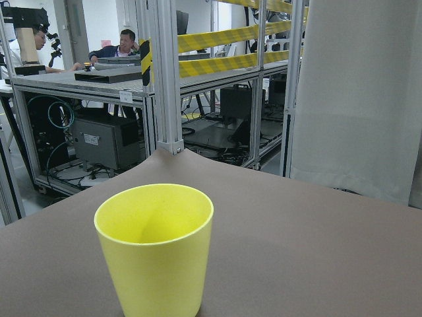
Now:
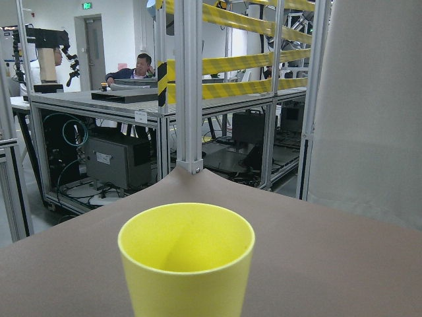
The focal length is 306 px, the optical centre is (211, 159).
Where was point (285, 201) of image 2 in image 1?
[260, 176]
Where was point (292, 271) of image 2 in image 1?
[260, 240]
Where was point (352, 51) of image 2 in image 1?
[329, 25]
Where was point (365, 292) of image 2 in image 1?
[322, 255]
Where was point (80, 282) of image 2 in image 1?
[67, 259]
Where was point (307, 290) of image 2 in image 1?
[271, 256]
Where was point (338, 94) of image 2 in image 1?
[317, 68]
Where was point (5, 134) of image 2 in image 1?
out of view
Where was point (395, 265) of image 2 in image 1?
[353, 230]
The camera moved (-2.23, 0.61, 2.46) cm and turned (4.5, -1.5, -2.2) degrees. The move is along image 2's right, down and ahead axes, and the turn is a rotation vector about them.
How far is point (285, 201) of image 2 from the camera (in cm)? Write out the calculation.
Same point in image 1: (260, 176)
Lens distortion: small
With the camera's turn undone = (260, 176) rotated by (-4.5, 1.5, 2.2) degrees = (268, 202)
Parallax in x = 268 - 285 = -17 px
Pixels from centre = 268 - 211 = 57 px
Depth = (focal length × move right - pixels from centre × move ahead) / parallax = (306 × (-2.23) - 57 × 2.46) / (-17) = (-682.38 - 140.22) / (-17) = -822.6 / (-17) = 48.4 cm
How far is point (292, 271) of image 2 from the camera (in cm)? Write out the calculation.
Same point in image 1: (260, 240)
Lens distortion: small
With the camera's turn undone = (260, 240) rotated by (-4.5, 1.5, 2.2) degrees = (266, 269)
Parallax in x = 266 - 292 = -26 px
Pixels from centre = 266 - 211 = 55 px
Depth = (focal length × move right - pixels from centre × move ahead) / parallax = (306 × (-2.23) - 55 × 2.46) / (-26) = (-682.38 - 135.3) / (-26) = -817.68 / (-26) = 31.4 cm
